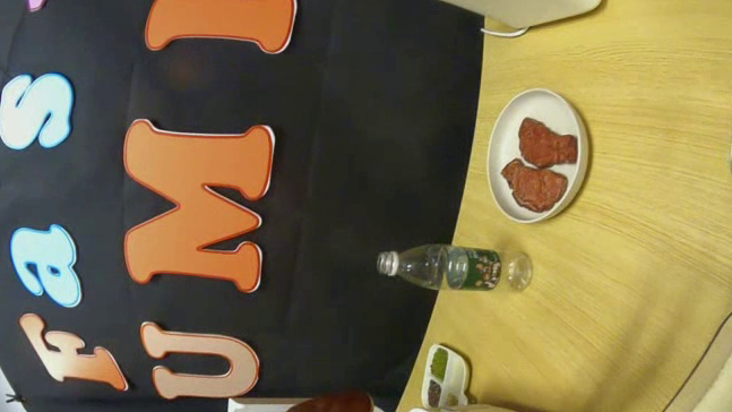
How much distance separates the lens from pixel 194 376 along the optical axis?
0.753 meters

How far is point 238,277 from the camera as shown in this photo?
707 millimetres

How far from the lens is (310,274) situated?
0.739 m

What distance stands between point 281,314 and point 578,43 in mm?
799

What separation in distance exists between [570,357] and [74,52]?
41.49 inches

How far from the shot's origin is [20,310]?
23.93 inches

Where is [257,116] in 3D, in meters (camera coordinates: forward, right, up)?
(0.642, -0.196, 0.196)

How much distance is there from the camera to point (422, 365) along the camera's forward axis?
0.738m

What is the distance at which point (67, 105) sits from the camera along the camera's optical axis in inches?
21.57

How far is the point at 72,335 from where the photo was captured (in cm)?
65.8

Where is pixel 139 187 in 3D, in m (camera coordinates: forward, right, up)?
(0.625, -0.445, 0.056)

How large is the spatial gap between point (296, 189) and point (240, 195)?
11.0 centimetres

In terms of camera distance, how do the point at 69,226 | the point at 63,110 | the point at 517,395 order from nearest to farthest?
the point at 517,395, the point at 63,110, the point at 69,226

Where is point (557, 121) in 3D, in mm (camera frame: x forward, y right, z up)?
(434, 261, 136)

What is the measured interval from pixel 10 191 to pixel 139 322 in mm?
503

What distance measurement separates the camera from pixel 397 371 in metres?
0.862

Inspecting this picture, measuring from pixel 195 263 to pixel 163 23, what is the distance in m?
0.576

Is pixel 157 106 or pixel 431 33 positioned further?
pixel 431 33

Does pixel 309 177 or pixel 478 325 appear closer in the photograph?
pixel 478 325

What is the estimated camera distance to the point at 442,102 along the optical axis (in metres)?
0.697

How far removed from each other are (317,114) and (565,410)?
2.181ft

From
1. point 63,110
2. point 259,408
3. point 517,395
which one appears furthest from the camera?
point 63,110
